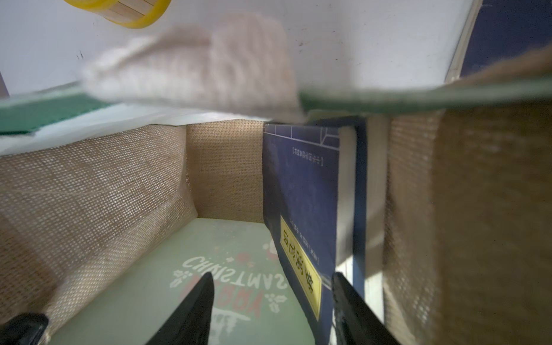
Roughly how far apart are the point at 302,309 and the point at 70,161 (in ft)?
0.644

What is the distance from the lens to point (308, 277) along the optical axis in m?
0.143

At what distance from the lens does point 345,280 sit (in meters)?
0.087

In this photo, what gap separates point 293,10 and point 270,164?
16.6 cm

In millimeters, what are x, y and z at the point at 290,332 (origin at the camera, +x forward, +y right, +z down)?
(149, 11, 110)

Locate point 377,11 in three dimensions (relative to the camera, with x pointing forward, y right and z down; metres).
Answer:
(0.206, 0.105, -0.156)

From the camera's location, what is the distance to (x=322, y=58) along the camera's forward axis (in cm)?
23.0

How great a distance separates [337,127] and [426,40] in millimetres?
194

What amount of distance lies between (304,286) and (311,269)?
24mm

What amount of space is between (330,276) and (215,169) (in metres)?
0.235

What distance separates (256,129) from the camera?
0.272 m

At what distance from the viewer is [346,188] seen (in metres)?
0.096

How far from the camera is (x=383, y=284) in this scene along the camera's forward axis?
9.9 cm

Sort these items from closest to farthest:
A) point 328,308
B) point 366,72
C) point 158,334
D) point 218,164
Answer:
point 158,334
point 328,308
point 366,72
point 218,164

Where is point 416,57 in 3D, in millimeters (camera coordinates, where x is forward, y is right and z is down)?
(207, 146, -111)

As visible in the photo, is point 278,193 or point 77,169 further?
point 278,193

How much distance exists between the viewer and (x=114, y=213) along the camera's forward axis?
0.517 ft

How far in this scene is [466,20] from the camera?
189 millimetres

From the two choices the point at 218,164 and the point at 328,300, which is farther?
the point at 218,164

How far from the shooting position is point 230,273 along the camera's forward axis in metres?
0.209

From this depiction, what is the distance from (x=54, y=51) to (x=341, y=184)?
0.517m

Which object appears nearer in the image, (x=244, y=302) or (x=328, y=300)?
(x=328, y=300)

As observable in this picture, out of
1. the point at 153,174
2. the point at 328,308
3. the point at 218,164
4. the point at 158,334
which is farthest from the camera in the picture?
the point at 218,164
